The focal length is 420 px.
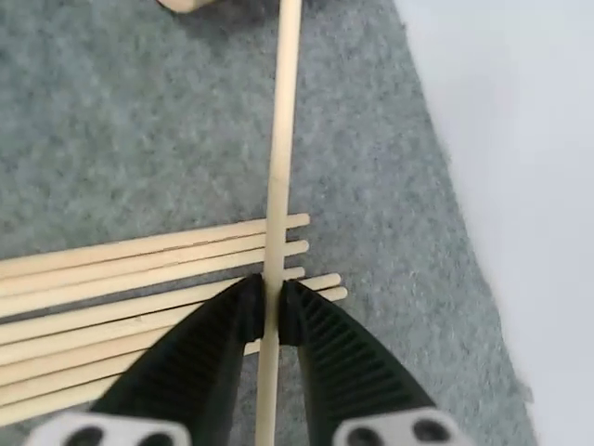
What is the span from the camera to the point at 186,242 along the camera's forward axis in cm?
17.7

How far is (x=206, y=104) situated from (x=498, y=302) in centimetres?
23.2

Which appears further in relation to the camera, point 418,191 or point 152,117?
point 418,191

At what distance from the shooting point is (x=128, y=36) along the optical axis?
171 mm

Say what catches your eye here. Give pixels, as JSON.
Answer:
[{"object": "single chopstick", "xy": [280, 139]}]

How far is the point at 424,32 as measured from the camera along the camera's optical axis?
0.25m

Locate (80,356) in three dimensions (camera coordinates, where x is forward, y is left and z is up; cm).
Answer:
(15.0, 7.5, -4.7)

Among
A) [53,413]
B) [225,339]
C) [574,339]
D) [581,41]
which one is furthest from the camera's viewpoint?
[574,339]

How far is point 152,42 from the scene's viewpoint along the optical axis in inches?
6.96

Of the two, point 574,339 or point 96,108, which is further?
point 574,339

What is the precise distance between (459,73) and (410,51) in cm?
3.6

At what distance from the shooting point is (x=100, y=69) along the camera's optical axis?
16.4 centimetres

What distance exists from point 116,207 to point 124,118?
3.6cm

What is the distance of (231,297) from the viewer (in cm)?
11.8

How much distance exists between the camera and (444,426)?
0.08 m

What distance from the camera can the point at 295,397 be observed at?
208 mm

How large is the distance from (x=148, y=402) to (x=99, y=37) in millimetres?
143

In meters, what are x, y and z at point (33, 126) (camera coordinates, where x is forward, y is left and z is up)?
(0.149, 0.091, 0.034)
